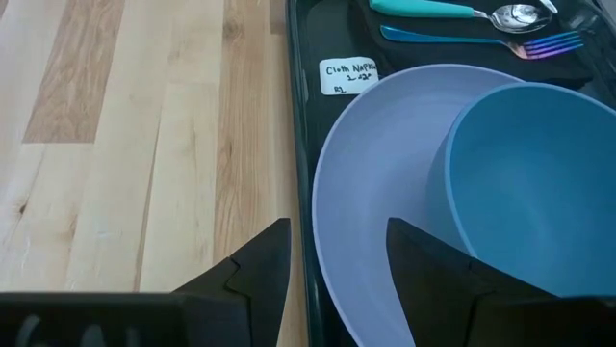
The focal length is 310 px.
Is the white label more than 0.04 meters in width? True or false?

true

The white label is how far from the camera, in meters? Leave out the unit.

0.268

